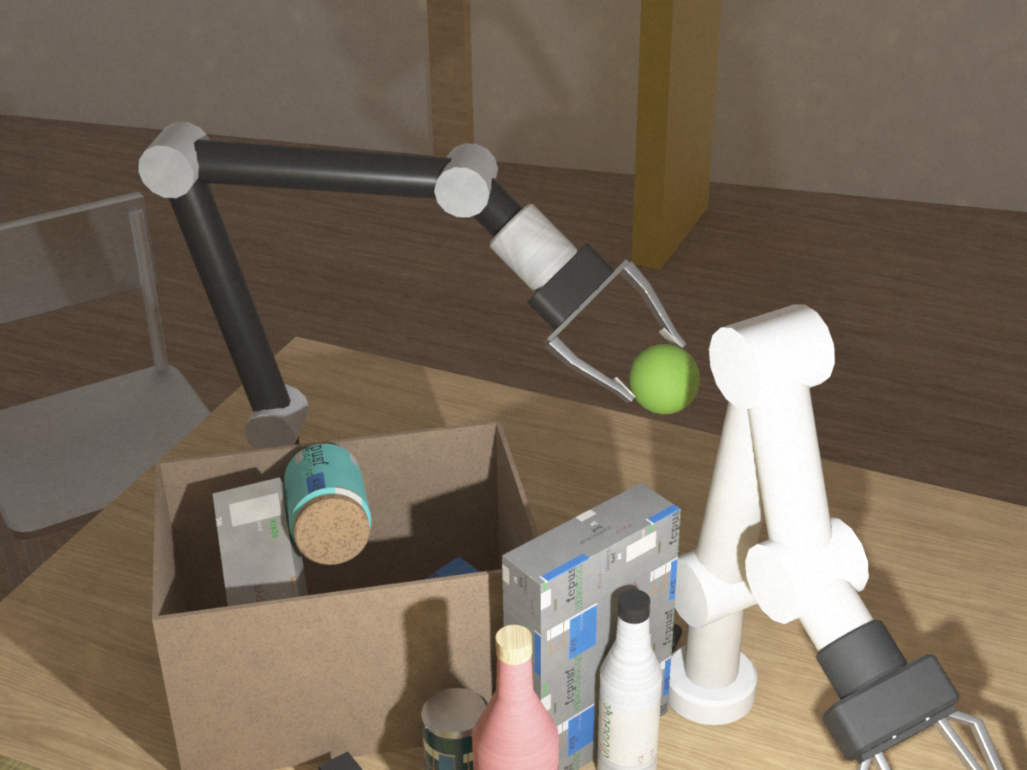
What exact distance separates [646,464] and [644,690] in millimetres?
581

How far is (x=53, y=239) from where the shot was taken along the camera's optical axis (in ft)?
9.012

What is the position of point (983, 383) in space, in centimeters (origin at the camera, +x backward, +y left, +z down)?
(-376.0, -122.5, -0.3)

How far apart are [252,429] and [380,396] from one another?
34.7 cm

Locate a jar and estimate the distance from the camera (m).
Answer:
(327, 504), 1.460 m

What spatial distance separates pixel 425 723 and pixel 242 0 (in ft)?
13.051

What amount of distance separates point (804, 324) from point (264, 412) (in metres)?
0.734

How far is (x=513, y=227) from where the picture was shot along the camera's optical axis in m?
1.625

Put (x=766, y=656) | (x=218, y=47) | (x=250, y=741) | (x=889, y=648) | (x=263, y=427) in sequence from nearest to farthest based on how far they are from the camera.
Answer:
(x=889, y=648) < (x=250, y=741) < (x=766, y=656) < (x=263, y=427) < (x=218, y=47)

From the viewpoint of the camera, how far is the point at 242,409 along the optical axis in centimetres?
204.7

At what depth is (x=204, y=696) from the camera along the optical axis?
1.412 m

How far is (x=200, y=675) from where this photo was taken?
1396 millimetres

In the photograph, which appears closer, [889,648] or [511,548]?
[889,648]

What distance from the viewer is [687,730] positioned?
1.522 m

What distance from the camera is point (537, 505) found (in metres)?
1.852

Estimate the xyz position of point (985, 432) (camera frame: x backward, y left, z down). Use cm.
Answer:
(-357.3, -116.8, 11.8)

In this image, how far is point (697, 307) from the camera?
4113 millimetres
